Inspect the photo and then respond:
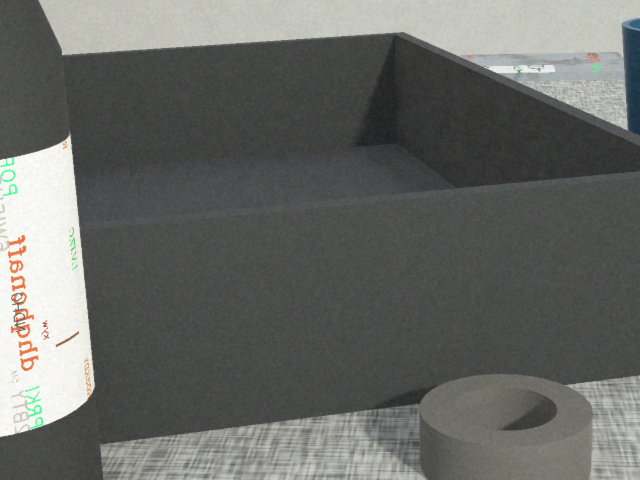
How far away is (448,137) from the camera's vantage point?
714 millimetres

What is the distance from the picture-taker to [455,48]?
320.4cm

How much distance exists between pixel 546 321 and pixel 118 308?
0.493 feet

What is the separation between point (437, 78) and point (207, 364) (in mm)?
351

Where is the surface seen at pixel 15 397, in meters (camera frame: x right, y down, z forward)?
(-0.081, 0.042, 0.333)

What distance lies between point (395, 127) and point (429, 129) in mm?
75

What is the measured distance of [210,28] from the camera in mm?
3174

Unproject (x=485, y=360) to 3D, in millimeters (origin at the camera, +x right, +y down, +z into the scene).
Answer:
(59, 43, 440)

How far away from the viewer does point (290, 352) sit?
42.3 cm

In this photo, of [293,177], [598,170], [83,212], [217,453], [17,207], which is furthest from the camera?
[293,177]

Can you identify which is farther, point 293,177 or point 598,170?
point 293,177

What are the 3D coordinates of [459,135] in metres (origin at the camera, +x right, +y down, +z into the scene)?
(0.078, -0.058, 0.694)

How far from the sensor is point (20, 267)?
0.325 meters

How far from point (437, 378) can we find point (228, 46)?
1.304ft

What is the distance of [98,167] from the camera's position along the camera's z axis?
0.787 metres

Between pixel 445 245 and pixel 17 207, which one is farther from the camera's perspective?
pixel 445 245

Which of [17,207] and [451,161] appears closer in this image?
[17,207]

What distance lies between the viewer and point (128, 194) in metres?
0.722

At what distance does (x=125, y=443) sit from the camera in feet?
1.370

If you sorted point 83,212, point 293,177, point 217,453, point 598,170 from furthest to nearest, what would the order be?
1. point 293,177
2. point 83,212
3. point 598,170
4. point 217,453

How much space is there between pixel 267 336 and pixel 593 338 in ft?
0.391

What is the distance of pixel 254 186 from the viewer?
730mm

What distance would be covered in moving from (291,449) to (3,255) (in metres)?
0.130
